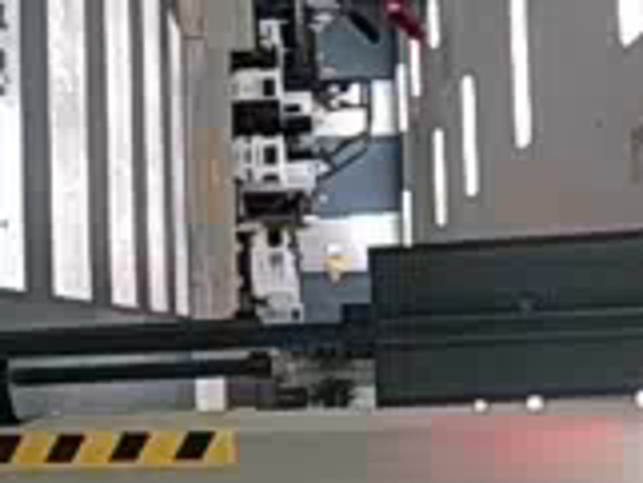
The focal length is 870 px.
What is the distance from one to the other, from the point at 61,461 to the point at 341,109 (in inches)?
250.84

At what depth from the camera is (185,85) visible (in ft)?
22.26

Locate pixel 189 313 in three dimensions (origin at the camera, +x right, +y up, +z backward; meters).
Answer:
(-1.043, -0.572, -6.761)

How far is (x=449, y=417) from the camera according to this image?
8.473 ft

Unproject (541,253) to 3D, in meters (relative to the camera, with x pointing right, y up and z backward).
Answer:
(0.453, -0.029, -1.841)

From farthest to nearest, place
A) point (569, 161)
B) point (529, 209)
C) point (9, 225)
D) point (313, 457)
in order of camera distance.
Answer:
point (529, 209), point (569, 161), point (9, 225), point (313, 457)

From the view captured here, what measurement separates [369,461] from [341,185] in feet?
20.83

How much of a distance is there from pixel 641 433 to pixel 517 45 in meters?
5.18

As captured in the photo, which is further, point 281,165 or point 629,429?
point 281,165

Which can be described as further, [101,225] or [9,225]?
[101,225]

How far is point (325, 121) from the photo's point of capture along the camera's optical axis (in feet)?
27.85

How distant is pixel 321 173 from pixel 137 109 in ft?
11.79

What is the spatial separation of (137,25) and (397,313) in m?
3.90

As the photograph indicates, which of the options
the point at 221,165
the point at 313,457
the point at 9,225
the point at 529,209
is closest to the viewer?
the point at 313,457

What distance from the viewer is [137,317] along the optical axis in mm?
4847

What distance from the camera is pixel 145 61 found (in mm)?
5294

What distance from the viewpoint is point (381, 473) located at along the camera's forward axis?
95.37 inches

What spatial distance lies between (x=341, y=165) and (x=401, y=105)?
2.640 feet

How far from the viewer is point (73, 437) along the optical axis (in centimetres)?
244.1

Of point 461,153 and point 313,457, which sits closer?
point 313,457

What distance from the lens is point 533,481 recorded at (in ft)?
7.94

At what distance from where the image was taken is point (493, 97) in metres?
7.87

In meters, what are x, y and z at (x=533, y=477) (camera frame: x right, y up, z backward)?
(0.590, -0.664, -2.423)
